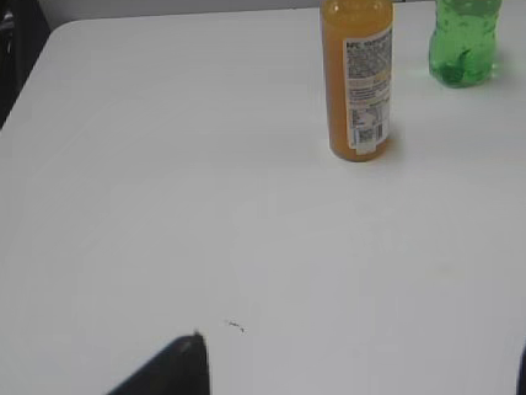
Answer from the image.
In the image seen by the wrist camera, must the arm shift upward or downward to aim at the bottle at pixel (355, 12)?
up
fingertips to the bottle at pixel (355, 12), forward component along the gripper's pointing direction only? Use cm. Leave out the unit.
33
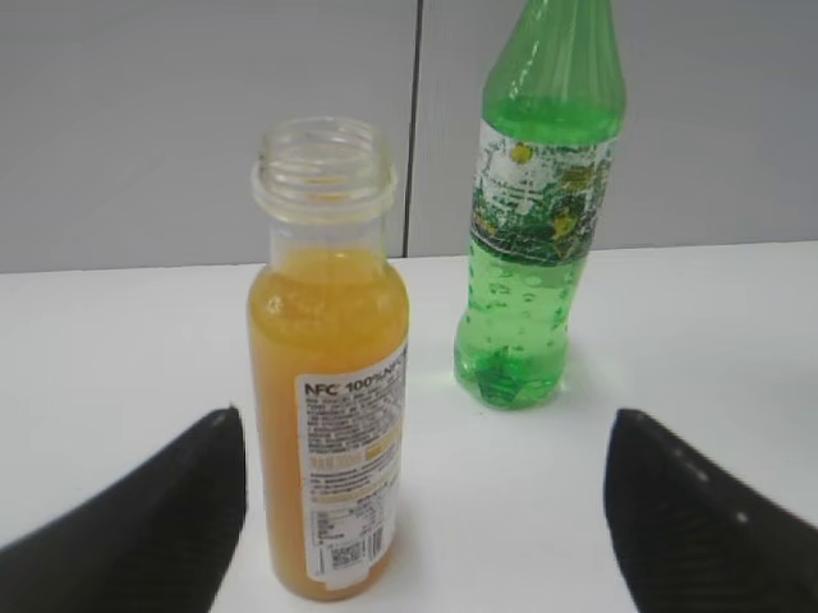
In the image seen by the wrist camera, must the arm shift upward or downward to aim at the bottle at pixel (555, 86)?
up
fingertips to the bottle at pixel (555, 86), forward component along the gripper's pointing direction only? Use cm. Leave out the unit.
17
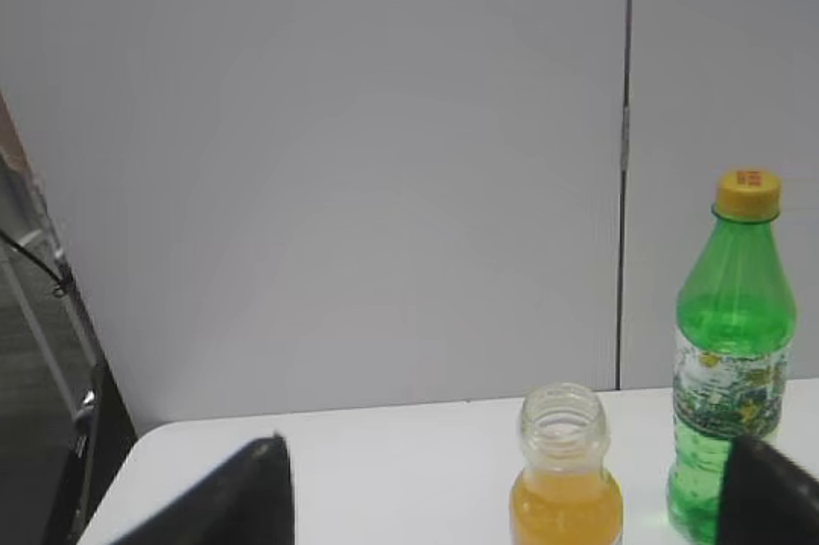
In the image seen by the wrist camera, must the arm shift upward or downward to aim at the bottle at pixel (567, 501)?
down
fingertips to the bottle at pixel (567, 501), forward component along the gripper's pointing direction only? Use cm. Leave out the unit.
18
